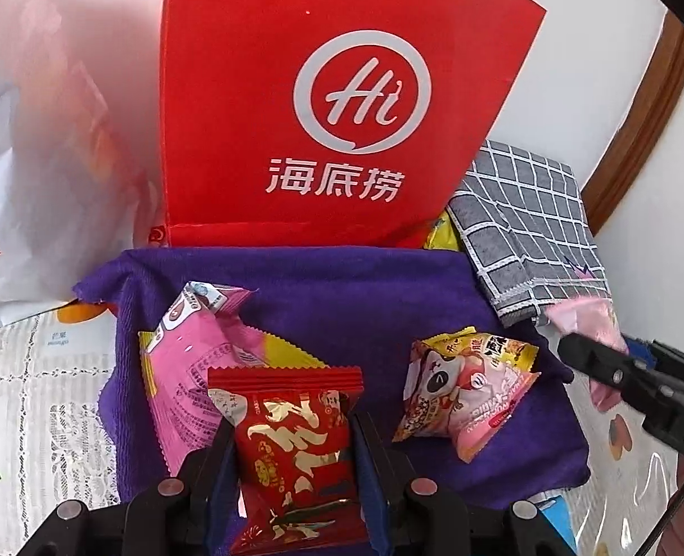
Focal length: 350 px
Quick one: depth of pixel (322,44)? 15.1 cm.
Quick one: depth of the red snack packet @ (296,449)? 9.1 cm.
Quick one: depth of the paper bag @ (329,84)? 17.1 cm.
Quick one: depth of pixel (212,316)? 15.2 cm.
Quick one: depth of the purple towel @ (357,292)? 27.9 cm.
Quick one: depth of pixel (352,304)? 27.1 cm.
